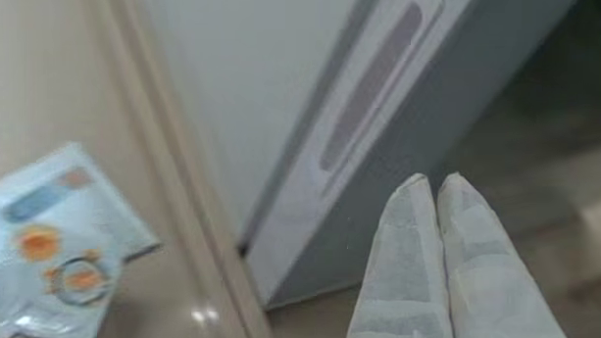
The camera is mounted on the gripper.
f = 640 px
Between the surface at column 145, row 27 and the cup seen at column 81, row 283, which is at greater depth?
surface at column 145, row 27
For this image, determine the depth of the surface at column 192, row 272. Answer in centimetres.
49.1
whats closer to the camera the surface at column 337, row 204 or the surface at column 75, row 220
surface at column 337, row 204
What's the camera depth reading for the surface at column 175, row 296? Answer in centimetres.
48.2
Give the 3D distance separating the surface at column 75, row 220 and the cup seen at column 81, row 283. Answer in centimetres.
9.4
